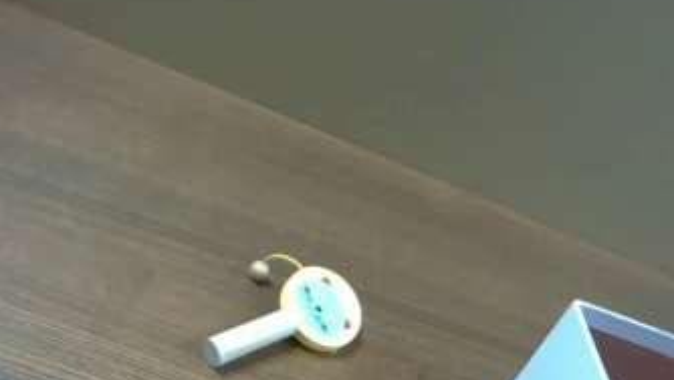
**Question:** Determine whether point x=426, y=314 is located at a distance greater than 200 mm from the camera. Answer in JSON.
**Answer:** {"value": true}

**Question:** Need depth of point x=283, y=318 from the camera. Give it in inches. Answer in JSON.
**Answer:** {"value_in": 13.9}

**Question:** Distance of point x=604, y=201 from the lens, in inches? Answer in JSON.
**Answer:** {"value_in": 24.5}

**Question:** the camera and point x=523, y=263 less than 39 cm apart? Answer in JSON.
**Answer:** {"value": false}

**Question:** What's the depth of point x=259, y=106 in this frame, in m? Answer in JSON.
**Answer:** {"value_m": 0.614}

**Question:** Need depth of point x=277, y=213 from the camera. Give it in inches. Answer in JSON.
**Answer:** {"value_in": 18.5}

